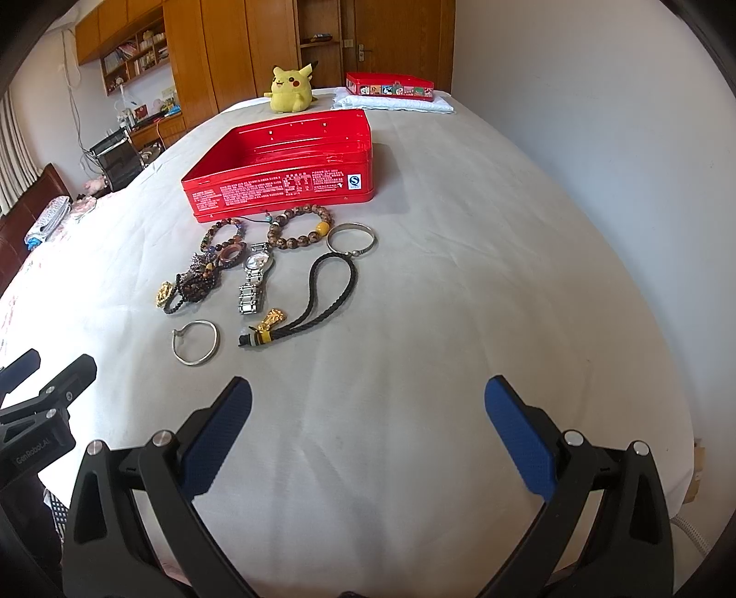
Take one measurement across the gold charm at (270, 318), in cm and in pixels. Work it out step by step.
True span ≈ 2.6 cm
Endpoints: (255, 329), (282, 311)
Span in the image = sqrt((282 - 255)^2 + (329 - 311)^2) = 32 px
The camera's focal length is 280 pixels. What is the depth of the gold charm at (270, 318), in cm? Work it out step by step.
Depth = focal length * true span / span in the image = 280 * 2.6 / 32 = 22.8 cm
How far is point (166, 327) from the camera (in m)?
0.218
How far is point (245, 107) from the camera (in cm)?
84.2
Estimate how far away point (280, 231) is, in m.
0.298
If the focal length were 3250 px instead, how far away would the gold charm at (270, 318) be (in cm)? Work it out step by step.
Depth = focal length * true span / span in the image = 3250 * 2.6 / 32 = 264.1 cm
